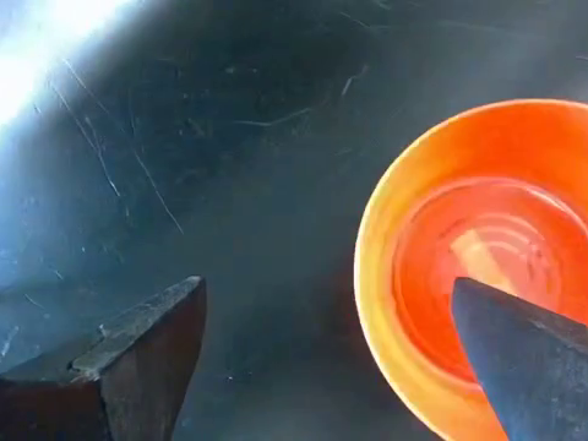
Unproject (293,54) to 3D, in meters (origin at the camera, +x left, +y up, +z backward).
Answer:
(0.000, 0.080, -0.192)

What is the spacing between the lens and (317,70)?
0.189 metres

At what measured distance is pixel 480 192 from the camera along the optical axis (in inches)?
6.29

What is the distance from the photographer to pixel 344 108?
0.184 meters

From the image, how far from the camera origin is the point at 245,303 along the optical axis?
0.572 feet

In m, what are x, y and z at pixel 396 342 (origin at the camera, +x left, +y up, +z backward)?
(-0.039, -0.047, -0.150)

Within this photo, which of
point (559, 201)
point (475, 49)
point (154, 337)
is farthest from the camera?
point (475, 49)

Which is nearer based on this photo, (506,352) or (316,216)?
(506,352)

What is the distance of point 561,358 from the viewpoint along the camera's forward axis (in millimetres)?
67

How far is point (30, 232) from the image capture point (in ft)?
0.636

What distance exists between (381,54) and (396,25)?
1.7 centimetres

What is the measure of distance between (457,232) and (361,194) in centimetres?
4.3

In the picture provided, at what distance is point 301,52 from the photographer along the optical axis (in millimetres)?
191

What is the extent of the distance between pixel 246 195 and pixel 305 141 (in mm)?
37

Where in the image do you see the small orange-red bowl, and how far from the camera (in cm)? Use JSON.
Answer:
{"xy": [500, 246], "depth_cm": 16.1}

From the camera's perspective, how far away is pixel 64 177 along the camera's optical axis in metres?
0.197

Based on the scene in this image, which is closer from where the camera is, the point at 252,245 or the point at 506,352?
the point at 506,352

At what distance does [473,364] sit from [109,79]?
0.205 meters
